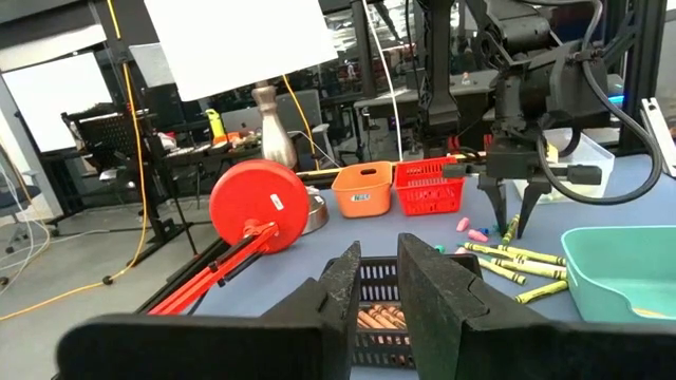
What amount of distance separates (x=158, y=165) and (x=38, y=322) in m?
1.136

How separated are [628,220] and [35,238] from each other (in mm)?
4654

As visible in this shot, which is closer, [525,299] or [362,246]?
[525,299]

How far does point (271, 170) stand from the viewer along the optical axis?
486 mm

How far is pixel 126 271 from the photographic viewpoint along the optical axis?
2.418 meters

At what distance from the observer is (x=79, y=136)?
210.0cm

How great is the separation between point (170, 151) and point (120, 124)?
33.1 centimetres

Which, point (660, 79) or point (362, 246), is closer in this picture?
point (362, 246)

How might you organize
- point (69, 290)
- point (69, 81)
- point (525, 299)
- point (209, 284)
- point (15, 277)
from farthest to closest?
1. point (69, 81)
2. point (15, 277)
3. point (69, 290)
4. point (209, 284)
5. point (525, 299)

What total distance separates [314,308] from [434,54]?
66.7 cm

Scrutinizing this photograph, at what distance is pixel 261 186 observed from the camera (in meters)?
0.491

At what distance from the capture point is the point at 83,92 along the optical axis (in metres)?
2.962

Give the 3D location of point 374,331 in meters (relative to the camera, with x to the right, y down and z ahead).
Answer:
(0.027, 0.112, 0.275)

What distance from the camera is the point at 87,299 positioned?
2142 mm

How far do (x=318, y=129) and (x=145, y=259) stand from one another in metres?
1.645

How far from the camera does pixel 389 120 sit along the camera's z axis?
1.159 m

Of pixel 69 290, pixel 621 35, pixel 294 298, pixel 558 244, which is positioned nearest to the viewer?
pixel 294 298

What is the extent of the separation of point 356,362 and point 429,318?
25.4cm

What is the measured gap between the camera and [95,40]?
3050 mm

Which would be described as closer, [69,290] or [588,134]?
[588,134]

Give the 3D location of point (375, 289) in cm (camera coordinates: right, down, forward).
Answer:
(3.7, 10.5, 37.1)

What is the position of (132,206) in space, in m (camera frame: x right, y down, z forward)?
(-2.197, 0.136, 3.576)

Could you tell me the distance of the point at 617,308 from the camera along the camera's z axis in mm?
249
